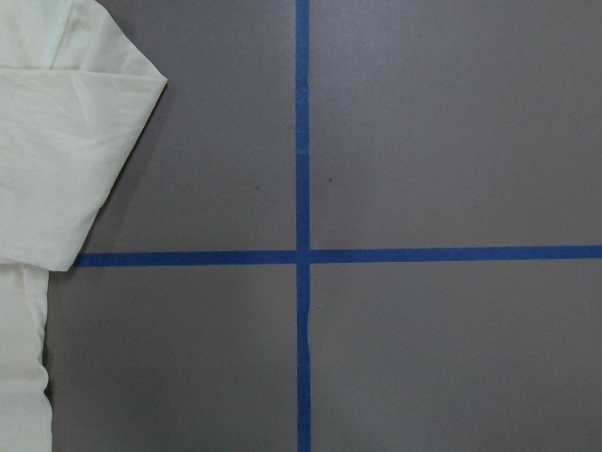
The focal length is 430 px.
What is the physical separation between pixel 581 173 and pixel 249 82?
10.28 inches

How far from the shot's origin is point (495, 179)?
32.8 cm

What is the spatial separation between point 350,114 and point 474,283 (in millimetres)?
157

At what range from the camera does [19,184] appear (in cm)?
30.7

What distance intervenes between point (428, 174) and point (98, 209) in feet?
0.795

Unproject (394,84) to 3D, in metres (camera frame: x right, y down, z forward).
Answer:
(0.070, -0.106, 0.328)

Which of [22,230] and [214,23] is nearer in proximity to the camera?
[22,230]

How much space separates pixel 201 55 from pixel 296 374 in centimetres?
24.6

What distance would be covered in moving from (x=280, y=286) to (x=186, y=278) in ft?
0.226

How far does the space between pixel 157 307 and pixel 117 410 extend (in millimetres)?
79

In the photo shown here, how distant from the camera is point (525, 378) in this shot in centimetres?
32.5

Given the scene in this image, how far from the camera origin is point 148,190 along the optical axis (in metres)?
0.319

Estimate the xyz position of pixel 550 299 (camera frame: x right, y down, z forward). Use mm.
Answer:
(187, 57, 327)

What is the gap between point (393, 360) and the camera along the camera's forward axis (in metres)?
0.321

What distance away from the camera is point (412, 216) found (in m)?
0.325

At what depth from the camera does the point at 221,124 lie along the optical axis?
322mm

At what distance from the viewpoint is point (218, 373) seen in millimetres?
316

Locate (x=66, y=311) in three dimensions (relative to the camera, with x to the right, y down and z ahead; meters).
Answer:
(-0.170, 0.062, 0.313)

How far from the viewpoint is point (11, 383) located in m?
0.300
